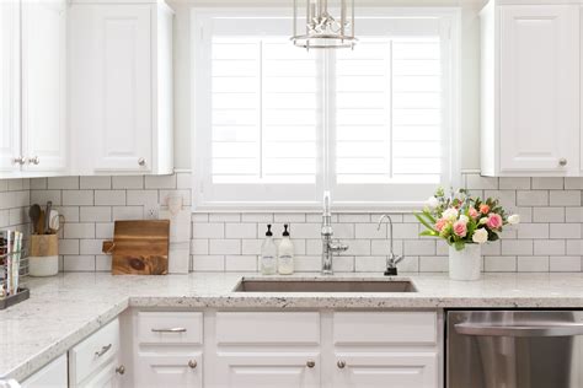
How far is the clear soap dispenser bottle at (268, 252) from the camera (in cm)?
387.3
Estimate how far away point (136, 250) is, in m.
3.887
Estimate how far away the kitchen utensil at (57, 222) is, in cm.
386.7
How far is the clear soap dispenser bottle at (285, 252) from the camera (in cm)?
388.1
